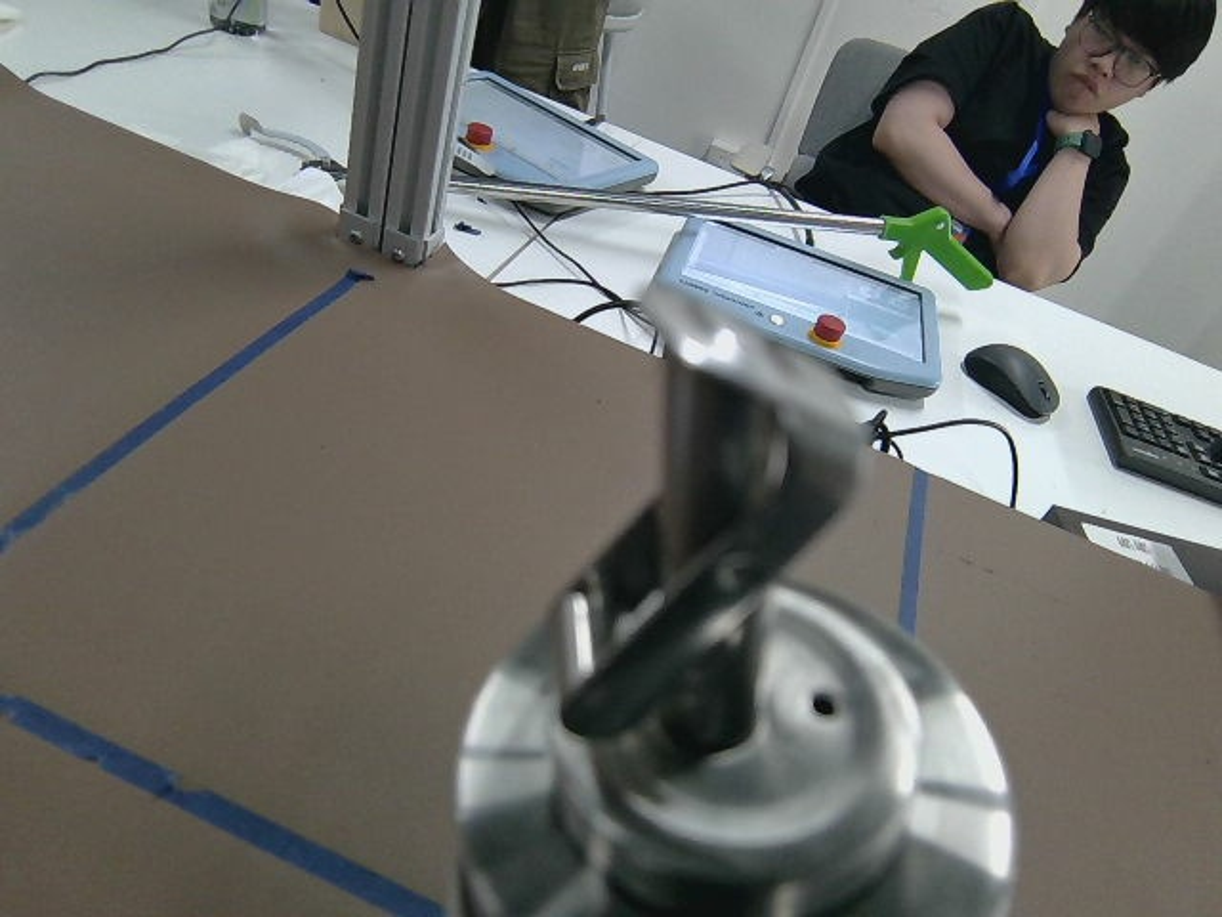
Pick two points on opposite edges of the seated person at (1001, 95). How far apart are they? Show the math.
True span ≈ 42.5 cm
Edge pixels: (915, 48), (1129, 167)
Apparent span = sqrt((1129 - 915)^2 + (167 - 48)^2) = 245 px
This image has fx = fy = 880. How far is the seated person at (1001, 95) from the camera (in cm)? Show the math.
Distance from the camera = focal length * true span / apparent span = 880 * 42.5 / 245 = 152.7 cm
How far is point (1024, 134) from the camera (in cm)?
152.7
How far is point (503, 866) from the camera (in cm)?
18.1
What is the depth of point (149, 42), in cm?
102.6
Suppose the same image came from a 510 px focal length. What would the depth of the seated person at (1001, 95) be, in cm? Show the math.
Distance from the camera = focal length * true span / apparent span = 510 * 42.5 / 245 = 88.5 cm
